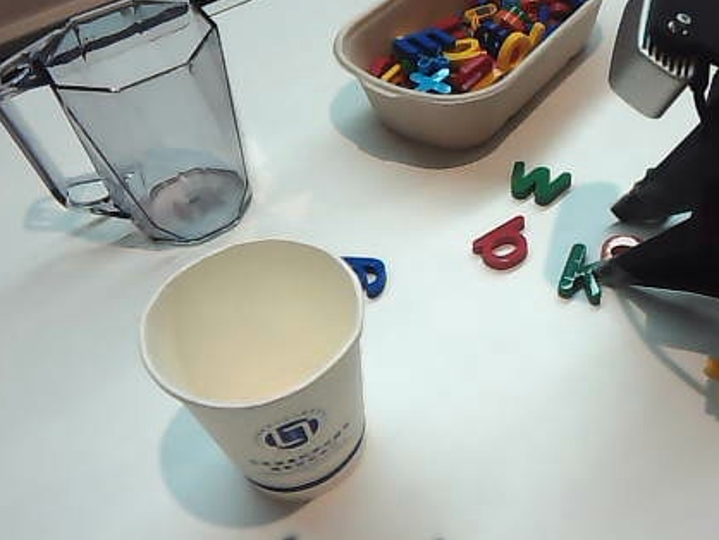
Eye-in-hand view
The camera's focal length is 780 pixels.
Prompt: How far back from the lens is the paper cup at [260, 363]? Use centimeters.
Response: about 32.3 centimetres

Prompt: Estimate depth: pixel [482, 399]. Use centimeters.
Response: about 33.0 centimetres

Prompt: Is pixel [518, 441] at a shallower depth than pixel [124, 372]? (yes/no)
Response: yes

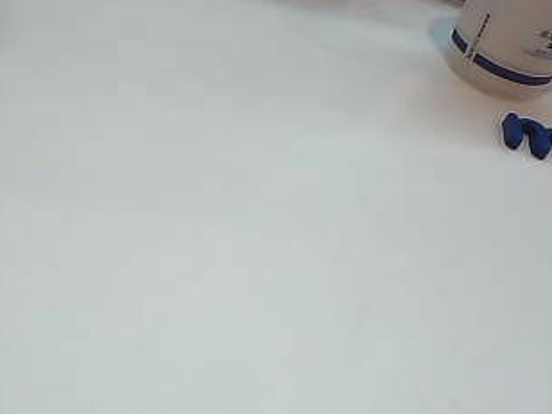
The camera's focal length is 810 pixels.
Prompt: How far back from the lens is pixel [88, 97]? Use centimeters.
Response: about 31.4 centimetres

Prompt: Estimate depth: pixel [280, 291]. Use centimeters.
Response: about 26.7 centimetres

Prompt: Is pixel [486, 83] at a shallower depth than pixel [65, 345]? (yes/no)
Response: no

